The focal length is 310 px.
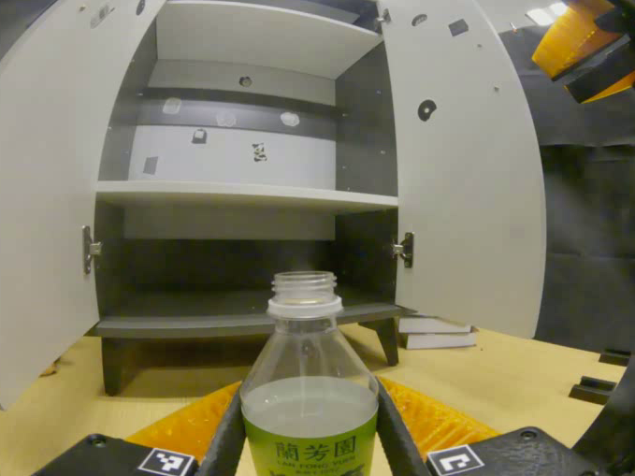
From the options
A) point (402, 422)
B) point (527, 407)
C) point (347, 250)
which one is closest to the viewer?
point (402, 422)

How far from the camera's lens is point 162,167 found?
550 millimetres

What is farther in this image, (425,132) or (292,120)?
(292,120)

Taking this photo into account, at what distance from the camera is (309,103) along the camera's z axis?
0.69 meters

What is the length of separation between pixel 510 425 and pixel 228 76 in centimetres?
92.9

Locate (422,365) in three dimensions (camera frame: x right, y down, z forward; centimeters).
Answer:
(19.8, 26.9, 49.0)

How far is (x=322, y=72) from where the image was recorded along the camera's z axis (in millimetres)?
682

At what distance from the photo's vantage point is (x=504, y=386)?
36.3cm

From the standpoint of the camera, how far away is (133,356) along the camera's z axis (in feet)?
1.44

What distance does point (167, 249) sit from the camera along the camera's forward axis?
0.54 m

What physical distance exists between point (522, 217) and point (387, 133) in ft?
1.07

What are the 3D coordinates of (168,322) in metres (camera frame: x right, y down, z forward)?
(-0.191, 0.121, 0.336)

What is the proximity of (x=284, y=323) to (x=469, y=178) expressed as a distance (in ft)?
1.09

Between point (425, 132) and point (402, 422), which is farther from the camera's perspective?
point (425, 132)

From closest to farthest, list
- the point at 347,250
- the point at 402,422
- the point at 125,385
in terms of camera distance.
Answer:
the point at 402,422, the point at 125,385, the point at 347,250

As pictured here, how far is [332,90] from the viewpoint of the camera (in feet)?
2.37

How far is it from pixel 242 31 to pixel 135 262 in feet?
1.94

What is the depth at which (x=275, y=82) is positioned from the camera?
0.65 metres

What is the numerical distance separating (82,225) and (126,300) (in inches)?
8.67

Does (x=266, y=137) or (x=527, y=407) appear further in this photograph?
(x=266, y=137)

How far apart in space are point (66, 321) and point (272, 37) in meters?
0.68

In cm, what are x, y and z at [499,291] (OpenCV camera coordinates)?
(21.2, 6.8, 29.6)

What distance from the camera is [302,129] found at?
68.7cm
